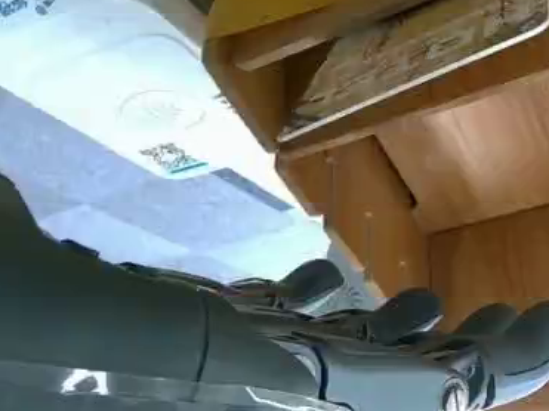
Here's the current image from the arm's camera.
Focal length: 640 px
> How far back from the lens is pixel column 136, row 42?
8.7 in
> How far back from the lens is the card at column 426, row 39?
4.6 in
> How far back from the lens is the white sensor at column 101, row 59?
9.1 in
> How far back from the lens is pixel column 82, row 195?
85.7 in
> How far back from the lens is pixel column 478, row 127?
8.2 in
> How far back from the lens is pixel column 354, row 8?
5.7 in
